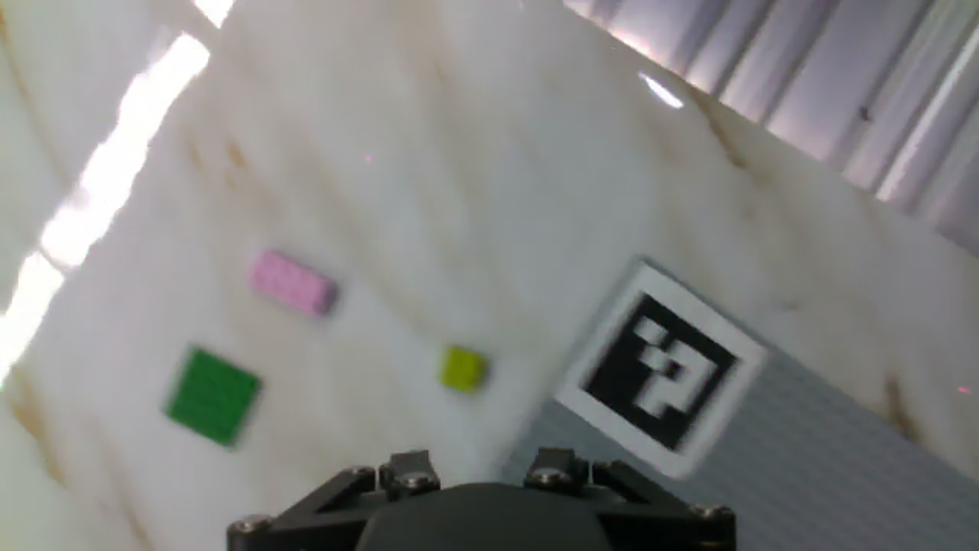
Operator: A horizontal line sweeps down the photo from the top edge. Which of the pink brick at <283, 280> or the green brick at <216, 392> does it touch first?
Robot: the pink brick
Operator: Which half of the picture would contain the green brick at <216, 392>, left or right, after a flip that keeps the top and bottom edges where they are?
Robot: right
